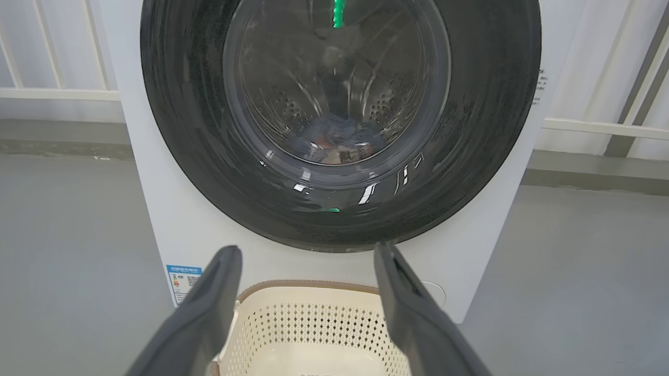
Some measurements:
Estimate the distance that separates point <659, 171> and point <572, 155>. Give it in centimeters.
32.9 centimeters
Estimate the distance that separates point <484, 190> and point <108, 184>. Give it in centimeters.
110.7 centimeters
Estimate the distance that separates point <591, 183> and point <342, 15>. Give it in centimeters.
141.4 centimeters
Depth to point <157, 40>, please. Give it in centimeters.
37.3 centimeters
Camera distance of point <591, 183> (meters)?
1.369 meters
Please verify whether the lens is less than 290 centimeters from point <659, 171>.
yes
